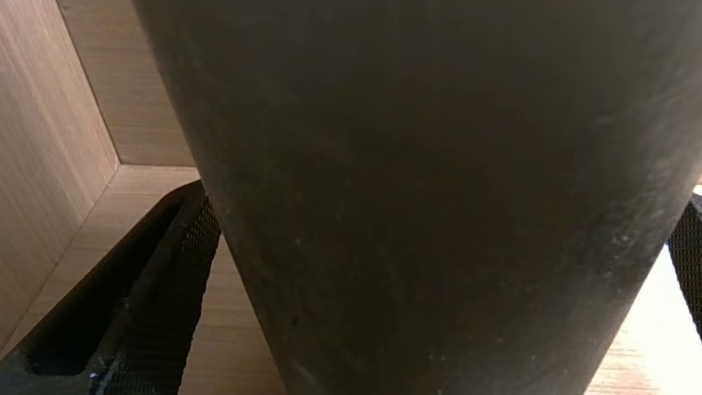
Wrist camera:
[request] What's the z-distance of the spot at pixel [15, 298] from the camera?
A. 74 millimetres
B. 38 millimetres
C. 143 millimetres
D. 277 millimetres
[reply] C.
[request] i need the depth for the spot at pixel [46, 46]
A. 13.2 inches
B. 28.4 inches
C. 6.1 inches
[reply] C.
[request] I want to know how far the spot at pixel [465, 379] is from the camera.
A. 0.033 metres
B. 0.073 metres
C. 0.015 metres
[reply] B.
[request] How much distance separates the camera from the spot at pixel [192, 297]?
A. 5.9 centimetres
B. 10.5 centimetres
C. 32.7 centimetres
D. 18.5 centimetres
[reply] B.
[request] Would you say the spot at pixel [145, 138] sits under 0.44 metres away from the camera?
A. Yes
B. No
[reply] A.
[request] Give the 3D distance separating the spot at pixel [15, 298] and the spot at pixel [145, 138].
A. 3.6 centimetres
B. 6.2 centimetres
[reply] B.
